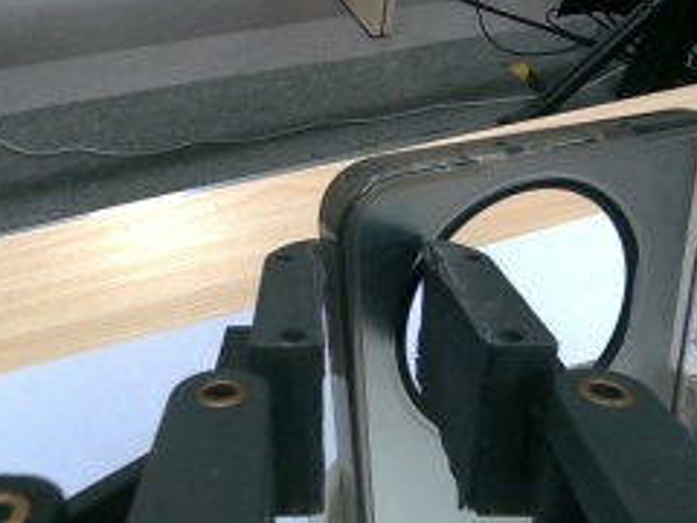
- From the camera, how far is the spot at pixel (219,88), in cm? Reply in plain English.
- The depth is 152 cm.
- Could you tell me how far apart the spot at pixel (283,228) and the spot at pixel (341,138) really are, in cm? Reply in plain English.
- Just about 113 cm.
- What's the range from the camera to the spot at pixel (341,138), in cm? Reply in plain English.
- It's about 142 cm away.
